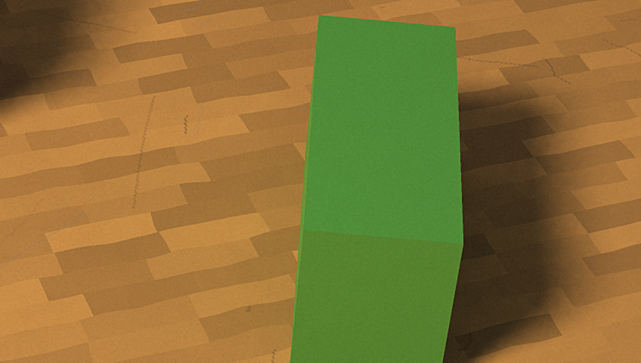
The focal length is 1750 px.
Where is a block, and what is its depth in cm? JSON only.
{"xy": [379, 195], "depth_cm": 47.0}
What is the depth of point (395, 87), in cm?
50.8
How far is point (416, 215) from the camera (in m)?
0.464
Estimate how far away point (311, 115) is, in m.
0.495
